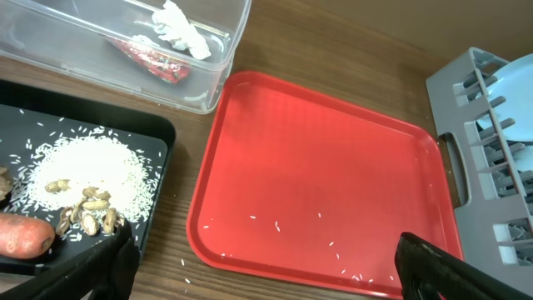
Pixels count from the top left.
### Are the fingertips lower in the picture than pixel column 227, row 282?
No.

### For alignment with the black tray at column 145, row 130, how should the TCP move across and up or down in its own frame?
Go 15.5 centimeters left and 5.6 centimeters down.

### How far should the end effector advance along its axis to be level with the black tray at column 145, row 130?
25.0 centimeters in the pointing direction.

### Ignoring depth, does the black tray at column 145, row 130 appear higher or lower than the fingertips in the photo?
The black tray at column 145, row 130 is higher in the photo.

